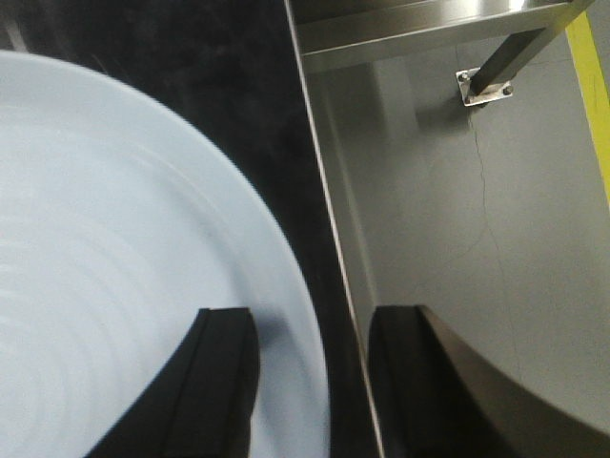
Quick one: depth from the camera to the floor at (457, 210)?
0.974 m
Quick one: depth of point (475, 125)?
1.000 m
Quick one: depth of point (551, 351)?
0.929 m
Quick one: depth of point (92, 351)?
0.146 m
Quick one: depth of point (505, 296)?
0.946 m
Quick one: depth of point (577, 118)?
1.001 m
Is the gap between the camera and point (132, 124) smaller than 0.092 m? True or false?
False
